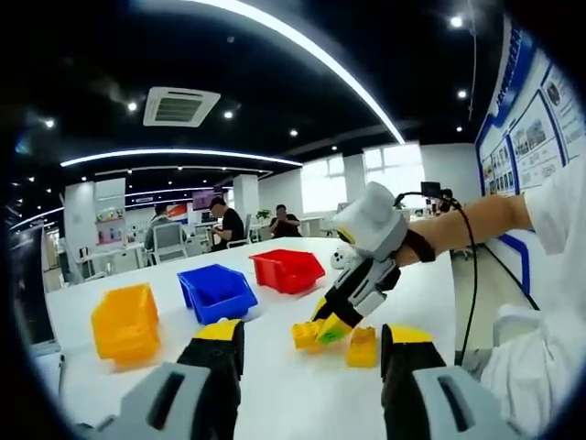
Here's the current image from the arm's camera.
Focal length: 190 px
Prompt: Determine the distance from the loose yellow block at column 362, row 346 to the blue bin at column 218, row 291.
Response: 34.7 centimeters.

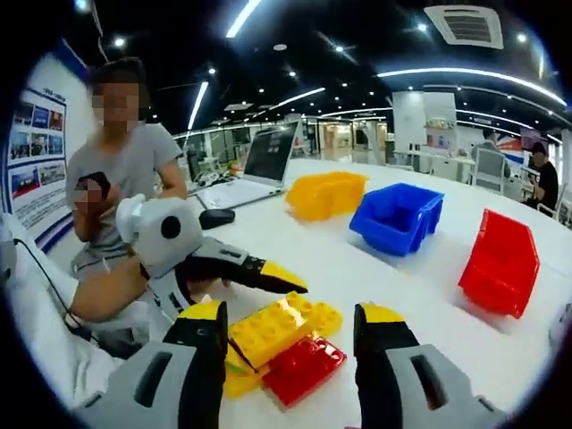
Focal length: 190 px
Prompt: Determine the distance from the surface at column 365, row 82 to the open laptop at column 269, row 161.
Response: 462.1 centimeters.

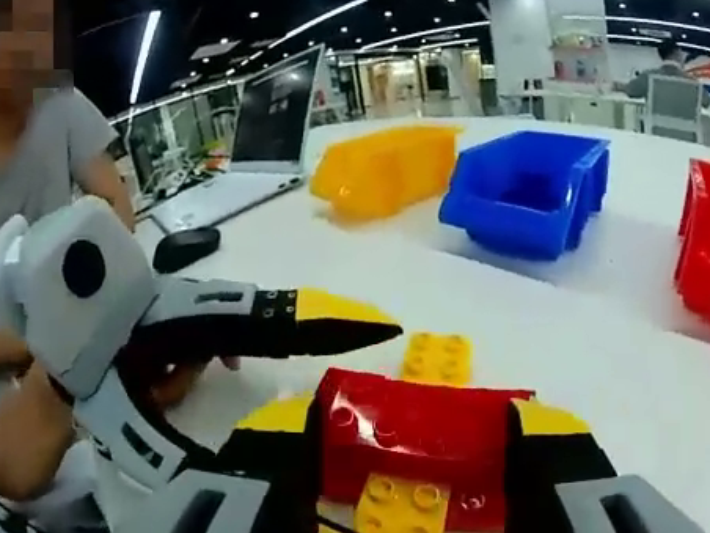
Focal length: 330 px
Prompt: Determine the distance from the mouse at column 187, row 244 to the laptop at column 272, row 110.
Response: 38.4 centimeters.

